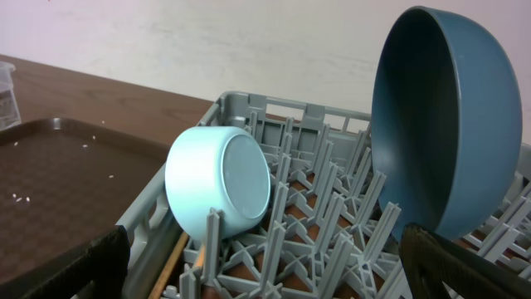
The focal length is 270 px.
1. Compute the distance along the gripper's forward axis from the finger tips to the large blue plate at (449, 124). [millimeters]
Roughly 168 millimeters
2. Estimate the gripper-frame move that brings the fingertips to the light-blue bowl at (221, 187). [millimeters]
Left: 35 millimeters, down: 51 millimeters, forward: 117 millimeters
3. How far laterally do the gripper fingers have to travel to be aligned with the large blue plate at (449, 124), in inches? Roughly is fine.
Right: 7 inches
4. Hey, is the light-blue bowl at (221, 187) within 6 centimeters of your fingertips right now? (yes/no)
No
